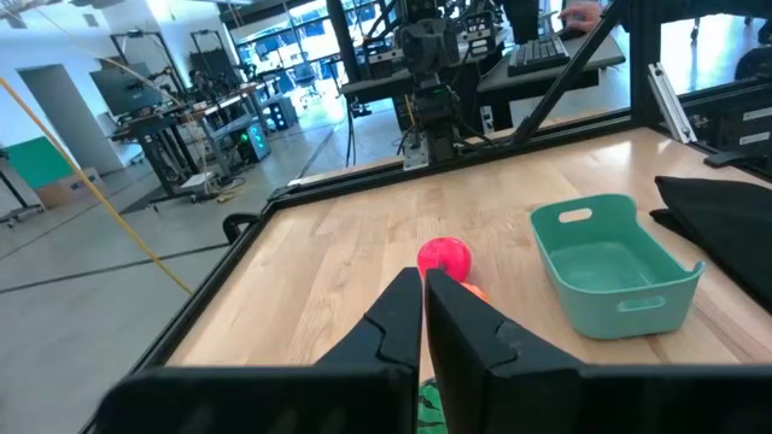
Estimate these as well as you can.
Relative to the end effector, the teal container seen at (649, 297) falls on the right.
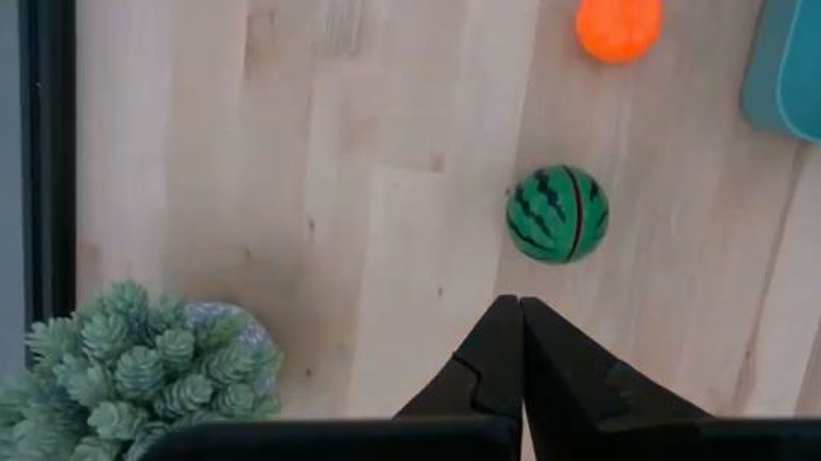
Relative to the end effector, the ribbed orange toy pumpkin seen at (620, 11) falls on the right.
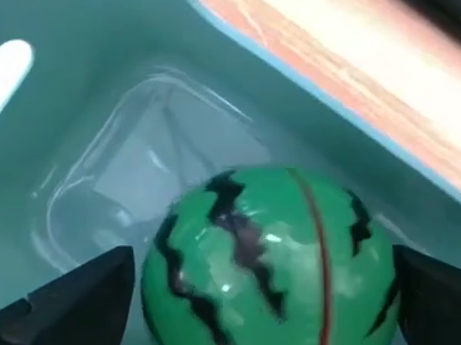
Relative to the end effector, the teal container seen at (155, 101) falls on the left.
